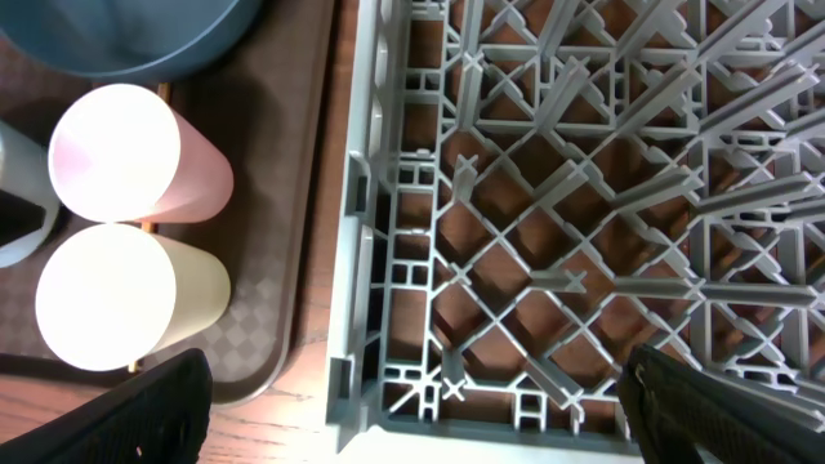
In a 180-degree rotated copy of this photo, is the gripper to the right of the pink cup @ (138, 169)?
A: no
B: yes
A
Nudging the pink cup @ (138, 169) so it sits further from the image's vertical centre line means moving it which way, left or right?
A: right
B: left
B
